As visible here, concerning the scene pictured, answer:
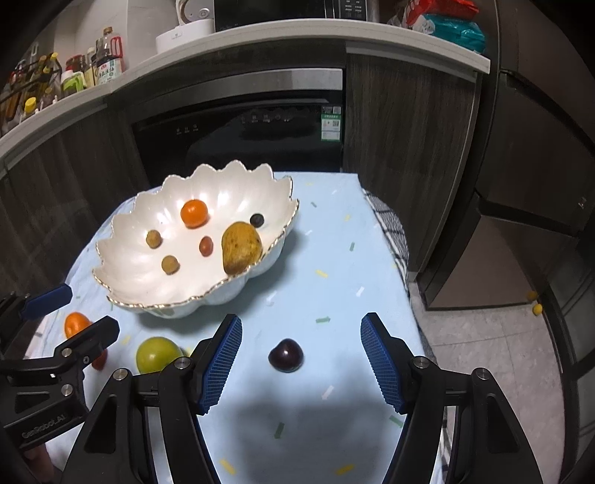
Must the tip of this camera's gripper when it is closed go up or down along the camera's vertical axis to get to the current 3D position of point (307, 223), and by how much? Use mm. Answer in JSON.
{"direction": "up", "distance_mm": 84}

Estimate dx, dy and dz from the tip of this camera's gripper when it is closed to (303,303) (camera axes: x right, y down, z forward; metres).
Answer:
(0.002, 0.012, 0.106)

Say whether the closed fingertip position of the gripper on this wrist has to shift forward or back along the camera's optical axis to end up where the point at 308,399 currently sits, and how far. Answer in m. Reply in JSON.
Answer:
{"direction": "forward", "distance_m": 0.036}

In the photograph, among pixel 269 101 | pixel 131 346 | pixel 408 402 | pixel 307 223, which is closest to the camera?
pixel 408 402

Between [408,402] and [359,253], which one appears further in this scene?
[359,253]

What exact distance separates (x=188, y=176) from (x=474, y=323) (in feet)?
3.652

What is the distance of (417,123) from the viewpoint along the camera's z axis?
0.406 m

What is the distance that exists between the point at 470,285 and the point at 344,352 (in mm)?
660

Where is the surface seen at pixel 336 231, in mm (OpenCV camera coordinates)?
(49, -35, 311)

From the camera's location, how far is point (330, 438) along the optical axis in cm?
13.9

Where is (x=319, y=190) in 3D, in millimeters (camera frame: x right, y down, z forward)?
(32, -116, 390)

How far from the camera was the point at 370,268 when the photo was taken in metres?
0.259

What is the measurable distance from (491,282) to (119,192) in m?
1.222

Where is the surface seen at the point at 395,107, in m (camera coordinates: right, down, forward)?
(0.206, -0.327, 0.392)

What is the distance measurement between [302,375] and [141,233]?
1.029ft

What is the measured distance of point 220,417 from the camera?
151 mm

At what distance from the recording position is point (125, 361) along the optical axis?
18.0 cm

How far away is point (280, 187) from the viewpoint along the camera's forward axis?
0.989 ft

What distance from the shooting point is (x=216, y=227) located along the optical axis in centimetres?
32.5

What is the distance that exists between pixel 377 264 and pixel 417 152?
0.377 meters

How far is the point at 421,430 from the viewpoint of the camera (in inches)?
1.68

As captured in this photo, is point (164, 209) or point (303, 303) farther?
point (164, 209)

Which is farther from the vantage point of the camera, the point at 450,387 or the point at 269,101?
the point at 269,101

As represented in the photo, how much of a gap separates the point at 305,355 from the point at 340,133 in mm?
459

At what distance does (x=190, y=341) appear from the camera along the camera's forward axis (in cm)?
20.5

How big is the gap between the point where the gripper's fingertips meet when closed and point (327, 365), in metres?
0.085

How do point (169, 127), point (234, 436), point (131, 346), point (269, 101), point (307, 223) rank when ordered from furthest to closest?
1. point (169, 127)
2. point (269, 101)
3. point (307, 223)
4. point (131, 346)
5. point (234, 436)
